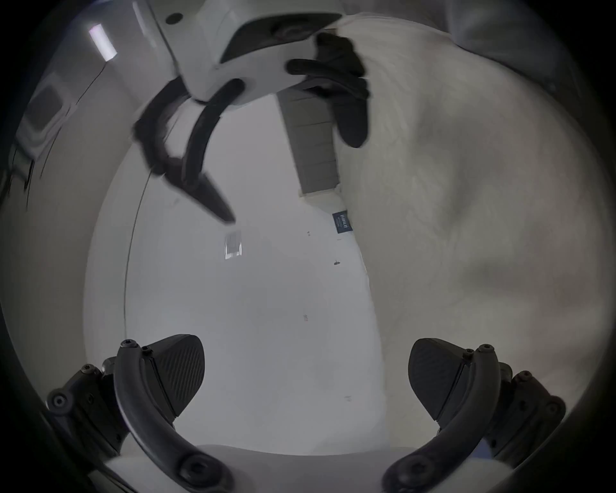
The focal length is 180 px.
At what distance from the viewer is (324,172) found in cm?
117.9

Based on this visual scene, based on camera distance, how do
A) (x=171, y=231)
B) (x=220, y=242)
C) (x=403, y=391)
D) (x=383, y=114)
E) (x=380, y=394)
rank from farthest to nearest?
(x=171, y=231)
(x=220, y=242)
(x=380, y=394)
(x=403, y=391)
(x=383, y=114)

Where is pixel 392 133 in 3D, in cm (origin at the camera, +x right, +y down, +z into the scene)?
(23.8, -32.2, 41.6)

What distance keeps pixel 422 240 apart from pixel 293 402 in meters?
1.32

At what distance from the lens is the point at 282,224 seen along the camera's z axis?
4.744ft

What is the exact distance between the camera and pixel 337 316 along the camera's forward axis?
1.17 m

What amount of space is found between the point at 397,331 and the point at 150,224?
2650 millimetres

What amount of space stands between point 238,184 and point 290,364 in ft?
5.40

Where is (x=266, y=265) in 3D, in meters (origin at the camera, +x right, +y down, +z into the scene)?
(-0.312, 0.134, 1.349)

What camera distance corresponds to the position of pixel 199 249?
147.2cm

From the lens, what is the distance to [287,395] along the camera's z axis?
1.01 m

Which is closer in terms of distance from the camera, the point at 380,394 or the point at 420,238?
the point at 420,238

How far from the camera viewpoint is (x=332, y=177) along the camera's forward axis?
124.1 cm

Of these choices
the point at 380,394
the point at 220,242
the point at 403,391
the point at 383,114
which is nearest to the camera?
the point at 383,114

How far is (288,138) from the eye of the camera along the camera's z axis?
863 mm

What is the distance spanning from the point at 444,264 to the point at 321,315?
3.157 ft

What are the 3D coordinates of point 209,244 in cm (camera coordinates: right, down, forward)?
(-87.7, -2.7, 147.7)

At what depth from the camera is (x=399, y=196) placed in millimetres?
501

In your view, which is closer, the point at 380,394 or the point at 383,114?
the point at 383,114

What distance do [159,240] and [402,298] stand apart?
2.25 metres

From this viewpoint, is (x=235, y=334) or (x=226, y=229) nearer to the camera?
(x=235, y=334)

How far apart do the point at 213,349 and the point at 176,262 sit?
888 millimetres

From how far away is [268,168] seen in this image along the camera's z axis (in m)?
1.68
